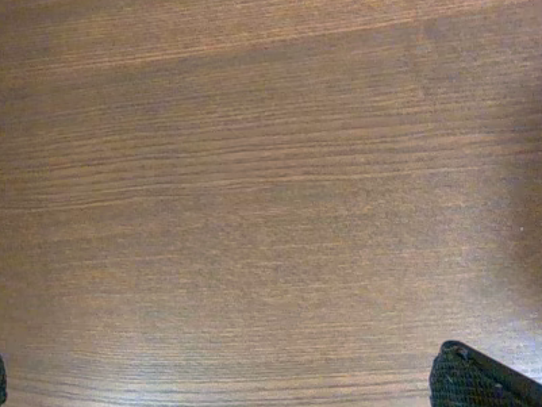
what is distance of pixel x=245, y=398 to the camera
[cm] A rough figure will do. Approximately 33 centimeters.
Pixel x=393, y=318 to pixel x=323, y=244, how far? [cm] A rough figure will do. Approximately 7 centimeters.
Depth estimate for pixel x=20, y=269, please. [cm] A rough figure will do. Approximately 34 centimeters.
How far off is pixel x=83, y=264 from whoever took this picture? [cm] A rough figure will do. Approximately 34 centimeters.
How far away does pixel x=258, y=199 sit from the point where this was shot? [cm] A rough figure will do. Approximately 32 centimeters.
